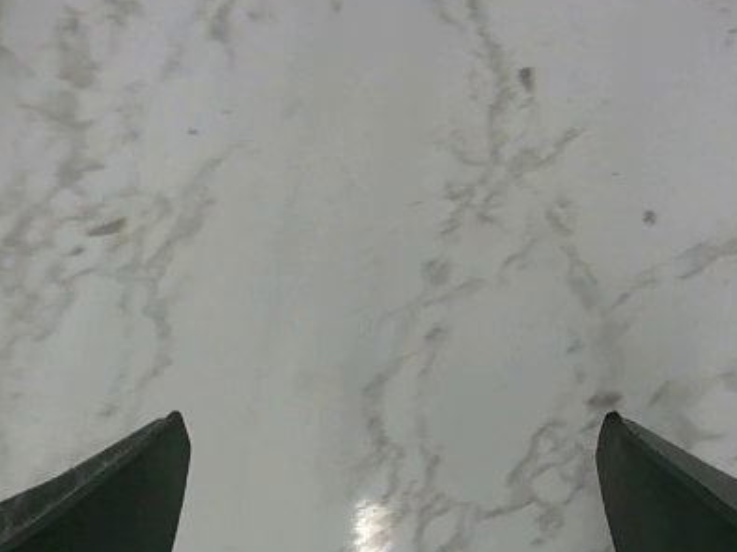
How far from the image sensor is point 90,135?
1.460 feet

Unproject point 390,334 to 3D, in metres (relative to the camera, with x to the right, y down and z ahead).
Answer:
(0.011, 0.027, 0.337)

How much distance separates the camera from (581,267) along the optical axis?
0.318 m

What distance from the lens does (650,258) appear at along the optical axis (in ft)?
1.016

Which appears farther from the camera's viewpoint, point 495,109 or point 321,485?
point 495,109

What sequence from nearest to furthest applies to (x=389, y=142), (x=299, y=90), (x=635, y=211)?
(x=635, y=211) < (x=389, y=142) < (x=299, y=90)

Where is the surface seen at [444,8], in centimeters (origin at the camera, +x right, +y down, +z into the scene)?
(4.0, -13.9, 39.1)

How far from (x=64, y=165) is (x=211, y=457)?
0.686 ft

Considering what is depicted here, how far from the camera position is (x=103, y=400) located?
1.237ft

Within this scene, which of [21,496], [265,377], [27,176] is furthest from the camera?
[27,176]

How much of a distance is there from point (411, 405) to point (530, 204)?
10.7 centimetres

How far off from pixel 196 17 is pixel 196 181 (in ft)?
0.364

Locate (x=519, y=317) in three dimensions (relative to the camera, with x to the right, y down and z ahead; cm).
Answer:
(6.7, 1.9, 32.0)

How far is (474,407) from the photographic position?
1.023 ft

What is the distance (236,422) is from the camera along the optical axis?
1.139ft

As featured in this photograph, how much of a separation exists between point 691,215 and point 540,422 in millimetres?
110

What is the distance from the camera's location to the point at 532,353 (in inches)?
12.28

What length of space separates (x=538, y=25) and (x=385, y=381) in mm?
193

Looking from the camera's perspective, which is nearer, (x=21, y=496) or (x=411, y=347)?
(x=21, y=496)

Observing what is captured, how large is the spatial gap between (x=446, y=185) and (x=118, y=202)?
0.189m

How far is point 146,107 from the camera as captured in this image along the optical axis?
0.438 m

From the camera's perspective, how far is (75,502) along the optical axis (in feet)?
0.328

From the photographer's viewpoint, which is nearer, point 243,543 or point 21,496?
point 21,496
